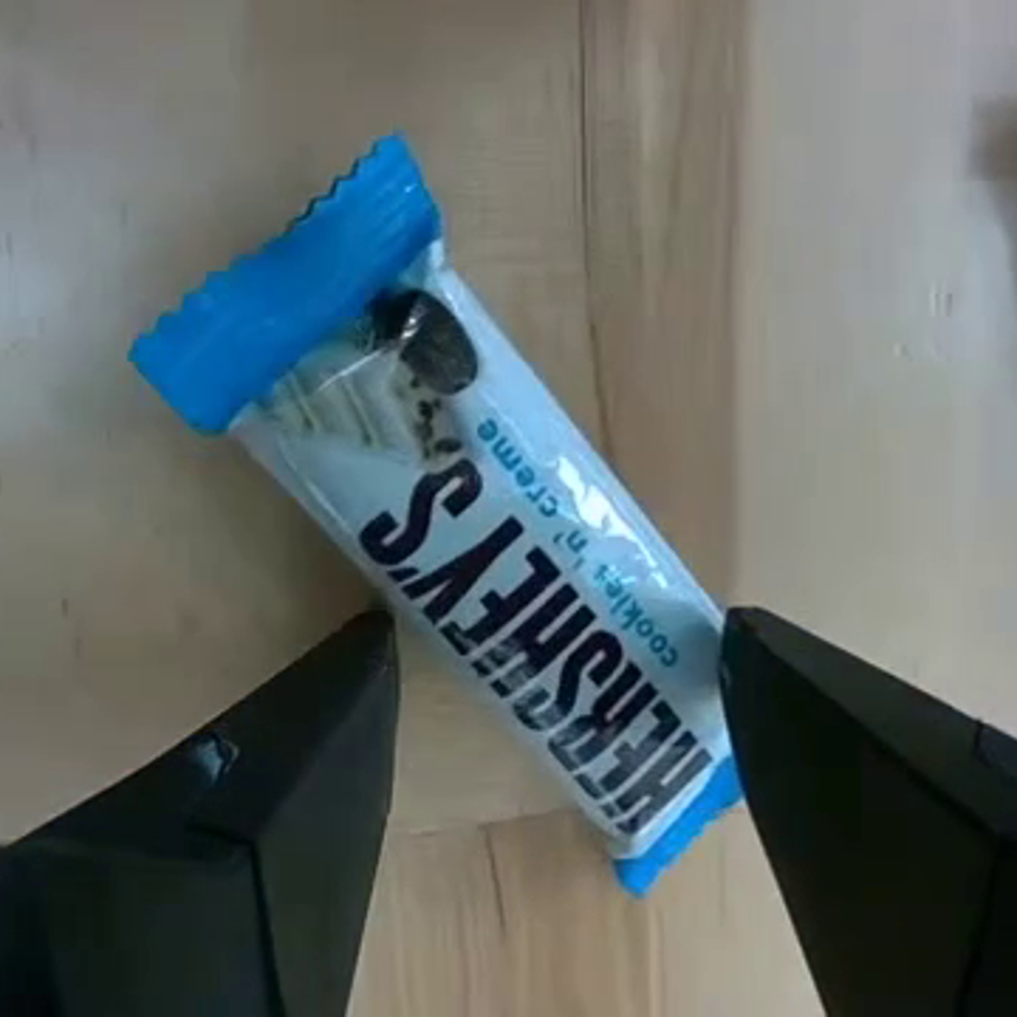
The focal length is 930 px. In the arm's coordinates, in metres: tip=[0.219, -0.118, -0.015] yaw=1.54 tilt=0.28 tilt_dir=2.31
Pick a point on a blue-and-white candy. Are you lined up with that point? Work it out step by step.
Blue-and-white candy: pixel (473, 608)
Going straight down, the gripper lands at: (584, 660)
Gap right in the picture ≈ -0.015 m
Gap up in the picture ≈ 0.011 m
Picture right, in the arm's axes = (cos(yaw), sin(yaw)) = (cos(1.54), sin(1.54)) = (0.031, 1.000)
Picture up, in the arm's axes = (-sin(yaw), cos(yaw)) = (-1.000, 0.031)
Move = gap right × picture right + gap up × picture up = -0.015 × (0.031, 1.000) + 0.011 × (-1.000, 0.031) = (-0.011, -0.015) m
New position = tip + move = (0.219, -0.118) + (-0.011, -0.015) = (0.208, -0.133) m
Distance to move = √((-0.011)² + (-0.015)²) = 0.019 m
Lined up (within 0.02 m)? 0.019 < 0.02, so yes
